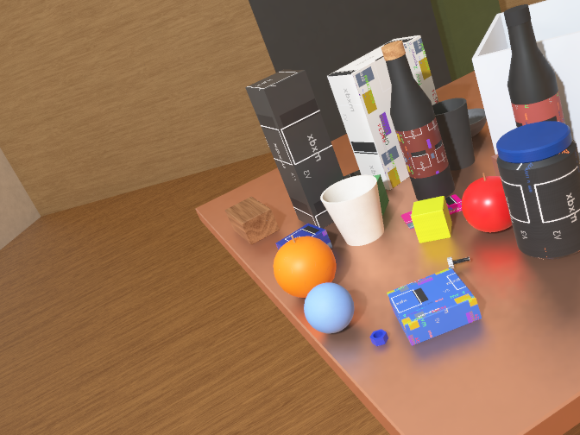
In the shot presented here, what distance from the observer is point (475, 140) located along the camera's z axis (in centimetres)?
104.9

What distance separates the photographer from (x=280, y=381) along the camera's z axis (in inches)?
77.83

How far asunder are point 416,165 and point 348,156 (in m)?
0.34

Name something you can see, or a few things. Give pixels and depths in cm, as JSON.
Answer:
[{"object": "box", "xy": [433, 305], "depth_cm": 62.9}, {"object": "block", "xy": [431, 219], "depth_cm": 78.6}, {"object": "ball", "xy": [329, 307], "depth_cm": 66.8}, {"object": "bottle", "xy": [417, 129], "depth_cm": 85.7}]

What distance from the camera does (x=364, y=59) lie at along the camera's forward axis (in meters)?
0.98

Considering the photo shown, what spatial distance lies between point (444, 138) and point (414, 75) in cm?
12.4

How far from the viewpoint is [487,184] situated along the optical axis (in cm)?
73.9

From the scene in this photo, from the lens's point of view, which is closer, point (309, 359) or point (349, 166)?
point (349, 166)

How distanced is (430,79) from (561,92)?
23.3cm

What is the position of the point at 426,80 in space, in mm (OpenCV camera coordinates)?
(225, -225, 1009)

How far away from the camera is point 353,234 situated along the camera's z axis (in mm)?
853

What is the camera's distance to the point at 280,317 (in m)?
2.32

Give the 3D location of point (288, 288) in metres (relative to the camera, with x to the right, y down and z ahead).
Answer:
(-0.001, 0.088, 0.763)

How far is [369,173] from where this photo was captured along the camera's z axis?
1.01 metres

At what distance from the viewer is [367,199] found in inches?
32.59

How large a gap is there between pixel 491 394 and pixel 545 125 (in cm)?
29.8

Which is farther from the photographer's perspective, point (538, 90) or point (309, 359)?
point (309, 359)
